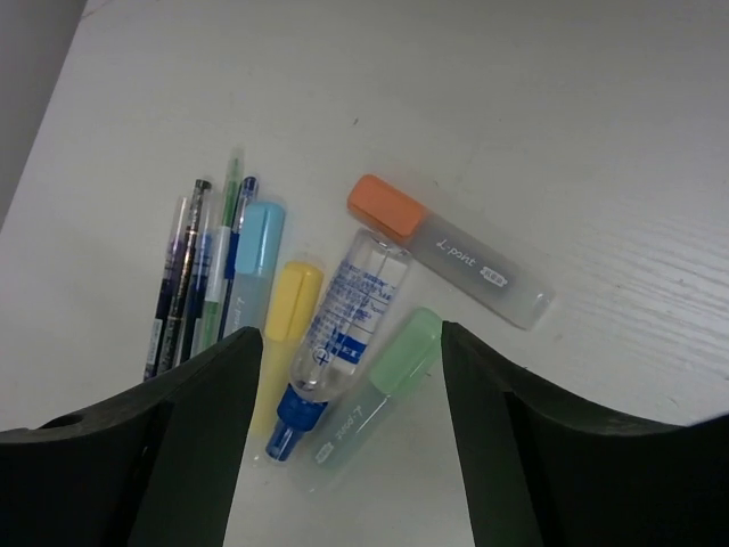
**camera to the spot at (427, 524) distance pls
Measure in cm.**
I'd say 21.7 cm.

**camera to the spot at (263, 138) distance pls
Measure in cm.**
I'd say 28.7 cm.

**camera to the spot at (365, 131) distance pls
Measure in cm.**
I'd say 25.9 cm.

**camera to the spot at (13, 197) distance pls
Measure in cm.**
I'd say 42.5 cm.

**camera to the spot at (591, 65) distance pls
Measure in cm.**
I'd say 21.4 cm.

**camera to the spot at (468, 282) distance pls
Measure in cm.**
I'd say 21.9 cm.

